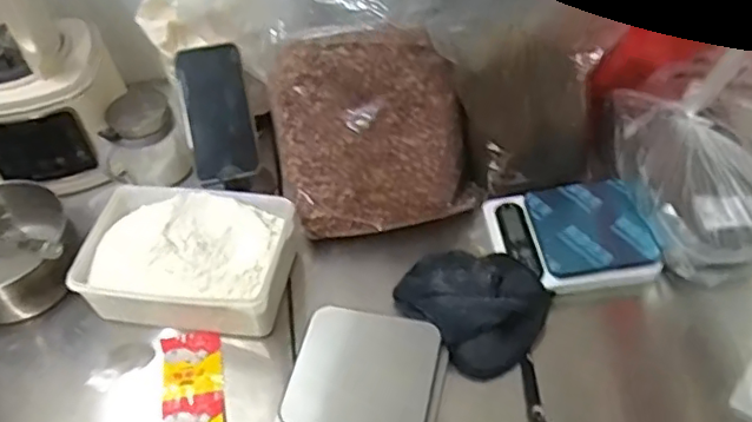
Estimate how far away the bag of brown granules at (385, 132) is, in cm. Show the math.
Opposite edges: (352, 32), (388, 231)
Real span across the line of sight ≈ 22.8 cm
Span in pixels = sqrt((388 - 352)^2 + (231 - 32)^2) = 202 px
Focal length ≈ 670 px
Distance = focal length * real span / span in pixels = 670 * 22.8 / 202 = 75.6 cm
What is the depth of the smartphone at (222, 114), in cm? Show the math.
Opposite edges: (203, 46), (231, 180)
Real span across the line of sight ≈ 16.4 cm
Span in pixels = sqrt((231 - 203)^2 + (180 - 46)^2) = 137 px
Distance = focal length * real span / span in pixels = 670 * 16.4 / 137 = 80.2 cm
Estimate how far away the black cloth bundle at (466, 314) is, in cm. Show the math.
Opposite edges: (420, 258), (522, 358)
Real span across the line of sight ≈ 15.2 cm
Span in pixels = sqrt((522 - 420)^2 + (358 - 258)^2) = 143 px
Distance = focal length * real span / span in pixels = 670 * 15.2 / 143 = 71.2 cm
